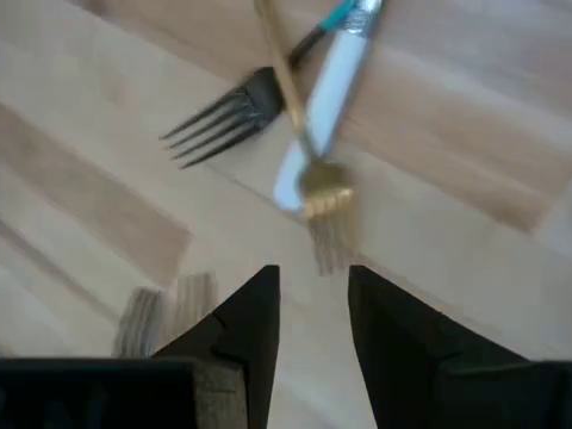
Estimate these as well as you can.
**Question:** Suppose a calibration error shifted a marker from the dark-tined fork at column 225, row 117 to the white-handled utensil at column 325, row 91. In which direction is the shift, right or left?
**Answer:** Right.

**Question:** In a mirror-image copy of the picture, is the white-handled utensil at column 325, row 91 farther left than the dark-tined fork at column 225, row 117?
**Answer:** Yes.

